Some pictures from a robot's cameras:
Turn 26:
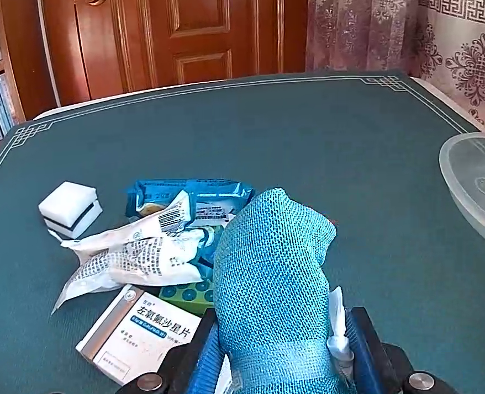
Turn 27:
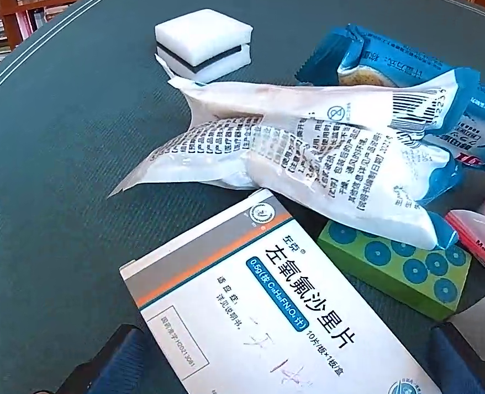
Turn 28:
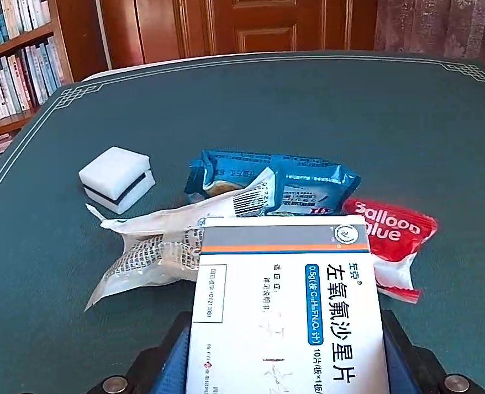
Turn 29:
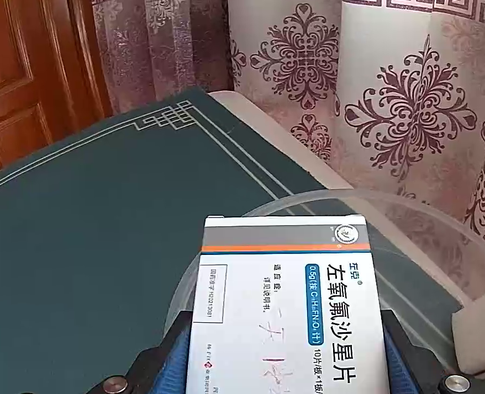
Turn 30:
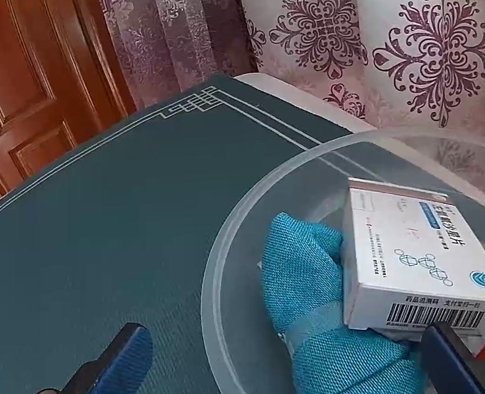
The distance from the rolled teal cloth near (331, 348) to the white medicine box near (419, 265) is 4 centimetres.
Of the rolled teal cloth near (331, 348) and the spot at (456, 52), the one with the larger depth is the spot at (456, 52).
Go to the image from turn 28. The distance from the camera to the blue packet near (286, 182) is 18 centimetres.
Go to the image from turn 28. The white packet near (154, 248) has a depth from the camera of 18 centimetres.
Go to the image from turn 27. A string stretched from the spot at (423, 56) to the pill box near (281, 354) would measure 12 centimetres.
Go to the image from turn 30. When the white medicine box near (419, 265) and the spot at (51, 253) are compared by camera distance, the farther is the spot at (51, 253).
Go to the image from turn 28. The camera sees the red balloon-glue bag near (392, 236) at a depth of 19 centimetres.
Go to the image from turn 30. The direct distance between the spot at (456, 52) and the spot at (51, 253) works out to 40 centimetres.
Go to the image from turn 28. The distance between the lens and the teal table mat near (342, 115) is 35 centimetres.
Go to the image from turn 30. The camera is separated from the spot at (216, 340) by 13 centimetres.
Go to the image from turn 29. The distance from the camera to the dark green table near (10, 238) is 29 centimetres.
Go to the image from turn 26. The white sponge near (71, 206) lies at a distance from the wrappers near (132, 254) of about 12 centimetres.
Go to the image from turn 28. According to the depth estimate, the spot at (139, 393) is 7 centimetres from the camera.
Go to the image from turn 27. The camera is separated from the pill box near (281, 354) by 9 centimetres.
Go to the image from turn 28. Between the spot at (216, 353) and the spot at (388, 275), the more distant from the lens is the spot at (388, 275).
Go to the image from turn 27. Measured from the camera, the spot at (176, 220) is 15 centimetres away.
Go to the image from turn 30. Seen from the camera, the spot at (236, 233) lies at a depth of 18 centimetres.
